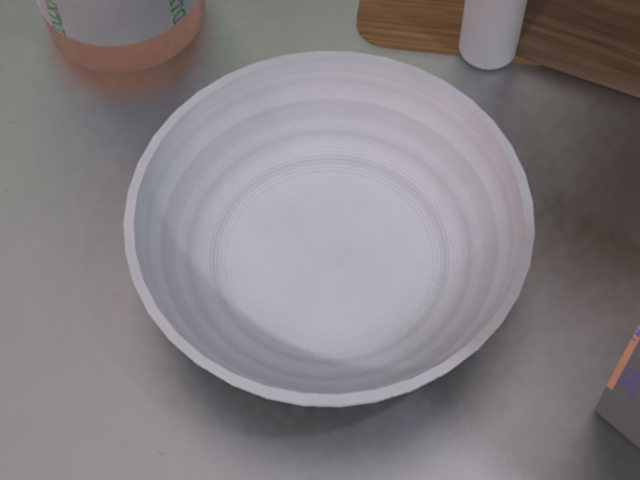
In camera coordinates, the bowl at [329, 228] has a depth of 37.8 cm.
The distance from the camera to point [328, 241] comes out to 37.5 cm.
Of the pair point [526, 244] and point [579, 68], the one farther out is point [579, 68].
The distance between the lens and point [97, 383] is 35.6 cm.
Measured from the camera, point [589, 55] is 40.8 cm away.
Point [90, 121] has a depth from the camera of 40.5 cm.
Point [86, 58] has a depth from the camera of 41.2 cm.
